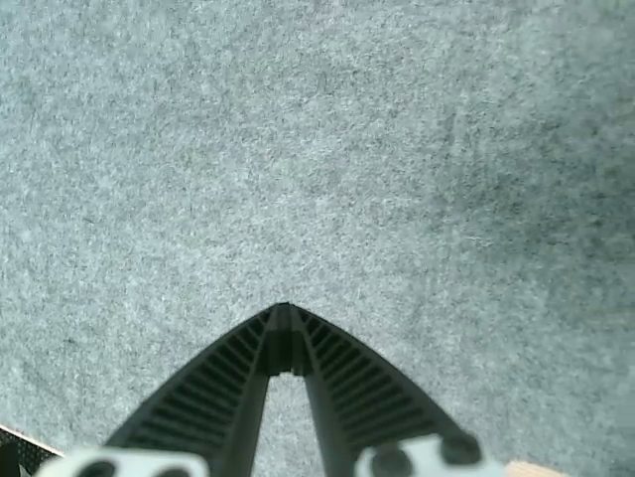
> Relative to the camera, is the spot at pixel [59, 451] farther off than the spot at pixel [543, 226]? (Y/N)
Y.
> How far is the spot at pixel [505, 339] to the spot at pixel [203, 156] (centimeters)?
18.8
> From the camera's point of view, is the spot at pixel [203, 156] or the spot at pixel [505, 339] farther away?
spot at pixel [203, 156]
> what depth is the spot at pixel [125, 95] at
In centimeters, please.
27.9
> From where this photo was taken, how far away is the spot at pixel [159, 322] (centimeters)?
27.4
